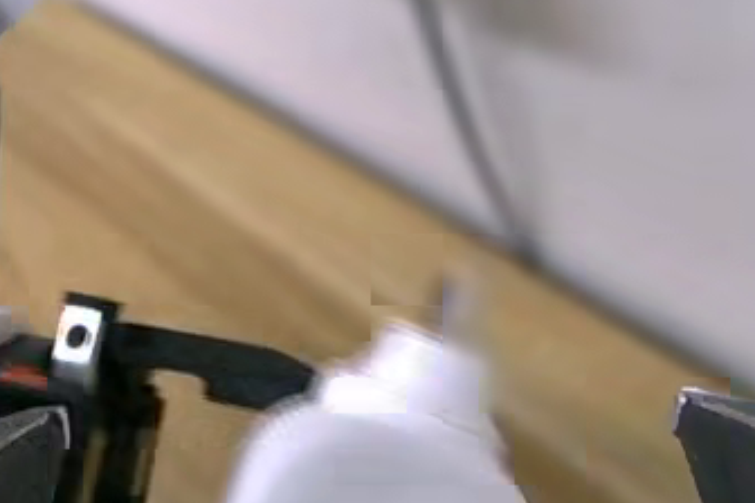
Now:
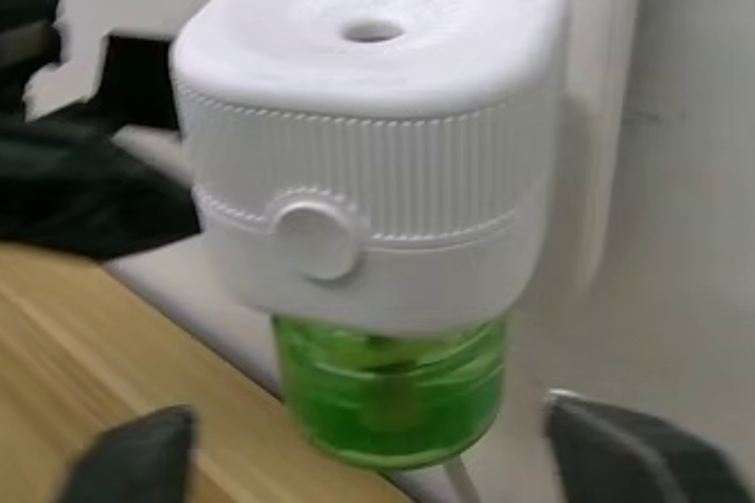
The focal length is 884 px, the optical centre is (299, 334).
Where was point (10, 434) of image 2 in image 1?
[94, 225]
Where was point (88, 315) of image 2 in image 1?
[150, 101]
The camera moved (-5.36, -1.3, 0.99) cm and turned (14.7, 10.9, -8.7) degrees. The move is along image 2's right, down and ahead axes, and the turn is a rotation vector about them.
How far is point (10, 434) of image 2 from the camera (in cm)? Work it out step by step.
Match in image 1: (94, 225)
Lens distortion: small
Without the rotation = (94, 225) rotated by (-14.7, -10.9, 8.7) degrees = (-90, 408)
Parallax in x = -90 - 10 = -100 px
Pixels from centre = -90 - 299 = -389 px
Depth = (focal length * move right - pixels from centre * move ahead) / parallax = (884 * (-5.36) - (-389) * 0.99) / (-100) = (-4738.24 - (-385.11)) / (-100) = -4353.13 / (-100) = 43.5 cm
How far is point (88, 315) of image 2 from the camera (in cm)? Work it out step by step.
Match in image 1: (150, 101)
Lens distortion: small
Without the rotation = (150, 101) rotated by (-14.7, -10.9, 8.7) degrees = (-1, 295)
Parallax in x = -1 - 88 = -89 px
Pixels from centre = -1 - 299 = -300 px
Depth = (focal length * move right - pixels from centre * move ahead) / parallax = (884 * (-5.36) - (-300) * 0.99) / (-89) = (-4738.24 - (-297)) / (-89) = -4441.24 / (-89) = 49.9 cm
